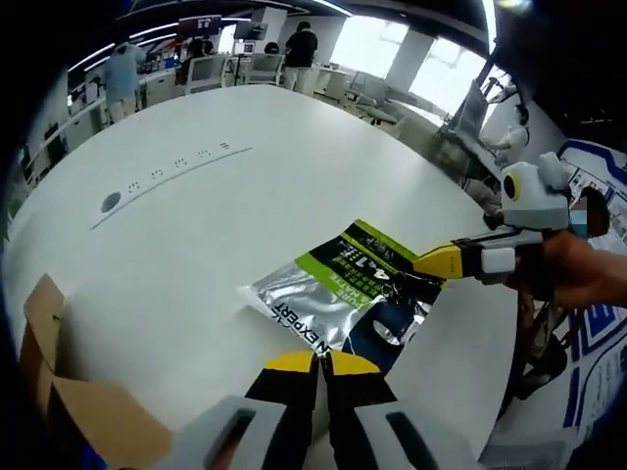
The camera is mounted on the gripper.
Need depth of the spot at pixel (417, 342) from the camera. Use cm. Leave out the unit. 18.1
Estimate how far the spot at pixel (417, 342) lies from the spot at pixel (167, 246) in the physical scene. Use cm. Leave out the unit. 27.5
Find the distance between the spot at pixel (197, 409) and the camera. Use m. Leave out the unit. 0.101
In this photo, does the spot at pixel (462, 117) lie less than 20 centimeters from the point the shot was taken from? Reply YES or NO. NO
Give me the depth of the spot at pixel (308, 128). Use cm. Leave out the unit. 39.9
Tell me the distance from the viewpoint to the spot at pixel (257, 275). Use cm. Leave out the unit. 18.0
